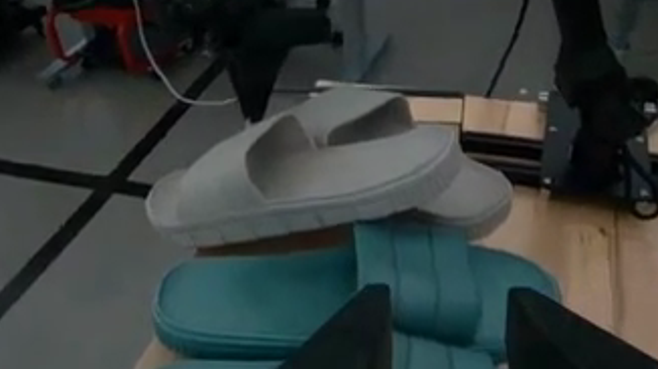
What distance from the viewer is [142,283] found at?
1849 millimetres

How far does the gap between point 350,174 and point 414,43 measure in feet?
8.068

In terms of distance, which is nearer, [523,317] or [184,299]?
[523,317]

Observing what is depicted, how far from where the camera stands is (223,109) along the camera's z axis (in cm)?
253.3

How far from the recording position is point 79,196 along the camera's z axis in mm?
2185

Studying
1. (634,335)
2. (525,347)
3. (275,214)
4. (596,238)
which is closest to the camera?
(525,347)

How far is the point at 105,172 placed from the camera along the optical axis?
7.464 ft

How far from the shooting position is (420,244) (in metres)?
0.418

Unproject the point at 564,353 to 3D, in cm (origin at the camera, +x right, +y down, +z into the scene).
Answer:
(2.8, 2.0, 7.4)

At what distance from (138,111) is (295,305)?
2278 mm

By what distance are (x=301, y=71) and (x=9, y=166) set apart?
112.1 cm

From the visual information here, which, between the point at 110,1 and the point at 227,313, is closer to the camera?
the point at 227,313

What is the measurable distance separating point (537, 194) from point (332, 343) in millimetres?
721

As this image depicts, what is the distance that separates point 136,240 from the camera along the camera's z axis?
1990 millimetres

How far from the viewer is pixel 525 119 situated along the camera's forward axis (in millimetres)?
860

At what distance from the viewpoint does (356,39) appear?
8.149ft

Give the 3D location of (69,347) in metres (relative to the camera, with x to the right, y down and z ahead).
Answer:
(-0.649, 0.414, 1.693)

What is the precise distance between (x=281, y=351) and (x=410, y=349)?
88 mm

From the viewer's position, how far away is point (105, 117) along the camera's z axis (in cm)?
255.7

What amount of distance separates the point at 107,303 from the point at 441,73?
1528 mm

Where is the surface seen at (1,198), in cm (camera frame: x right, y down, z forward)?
(-105.3, 4.8, 220.7)

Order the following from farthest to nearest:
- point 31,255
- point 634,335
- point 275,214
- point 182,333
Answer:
point 31,255, point 634,335, point 275,214, point 182,333

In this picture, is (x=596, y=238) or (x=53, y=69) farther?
(x=53, y=69)
